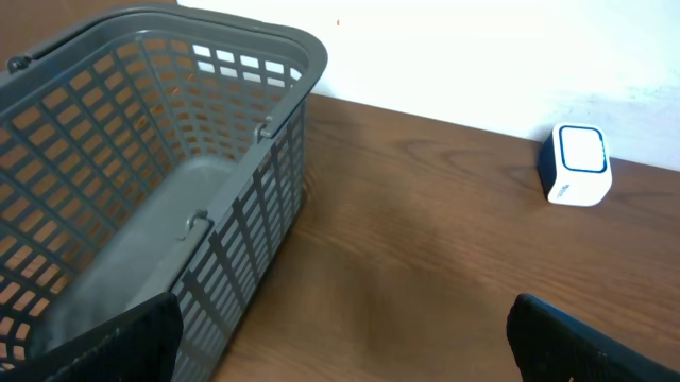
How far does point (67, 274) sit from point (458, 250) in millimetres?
545

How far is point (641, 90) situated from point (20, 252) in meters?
0.911

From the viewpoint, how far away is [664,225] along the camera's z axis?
1.864ft

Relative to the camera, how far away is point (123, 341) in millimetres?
73

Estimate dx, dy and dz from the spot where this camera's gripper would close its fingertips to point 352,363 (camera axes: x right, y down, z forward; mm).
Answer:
(12, 183, 339)

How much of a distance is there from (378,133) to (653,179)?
0.513m

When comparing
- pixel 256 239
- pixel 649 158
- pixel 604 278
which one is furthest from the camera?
pixel 649 158

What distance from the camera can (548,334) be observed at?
0.077 m

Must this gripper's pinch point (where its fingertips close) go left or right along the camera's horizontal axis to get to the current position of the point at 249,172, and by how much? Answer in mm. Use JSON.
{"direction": "left", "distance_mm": 73}

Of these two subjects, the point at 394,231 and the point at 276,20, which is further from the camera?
the point at 276,20

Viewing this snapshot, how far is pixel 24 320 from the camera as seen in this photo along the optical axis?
40.2 centimetres

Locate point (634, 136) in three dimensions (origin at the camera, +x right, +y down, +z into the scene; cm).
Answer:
(52.9, -10.1, 61.9)

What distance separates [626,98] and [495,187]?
256mm

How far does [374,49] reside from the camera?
653 mm

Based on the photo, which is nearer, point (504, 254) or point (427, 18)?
point (504, 254)

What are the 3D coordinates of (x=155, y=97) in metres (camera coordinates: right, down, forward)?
(-0.269, -0.136, 0.492)

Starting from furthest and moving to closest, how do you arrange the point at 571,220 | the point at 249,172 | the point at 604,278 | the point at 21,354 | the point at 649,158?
the point at 649,158 > the point at 571,220 > the point at 604,278 > the point at 21,354 > the point at 249,172

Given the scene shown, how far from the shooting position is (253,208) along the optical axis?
13.25 inches

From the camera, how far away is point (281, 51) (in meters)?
0.398

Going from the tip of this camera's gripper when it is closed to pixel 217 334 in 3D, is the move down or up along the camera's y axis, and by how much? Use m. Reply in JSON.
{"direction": "down", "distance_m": 0.118}

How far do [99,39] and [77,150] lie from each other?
0.134 meters

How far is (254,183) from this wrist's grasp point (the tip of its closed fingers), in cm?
23.9

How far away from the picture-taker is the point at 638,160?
2.139 feet

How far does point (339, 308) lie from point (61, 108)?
415 millimetres

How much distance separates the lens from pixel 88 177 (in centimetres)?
43.8

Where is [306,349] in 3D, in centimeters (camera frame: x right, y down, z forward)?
(-4.7, 20.4, 44.4)

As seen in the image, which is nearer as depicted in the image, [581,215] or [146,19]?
[146,19]
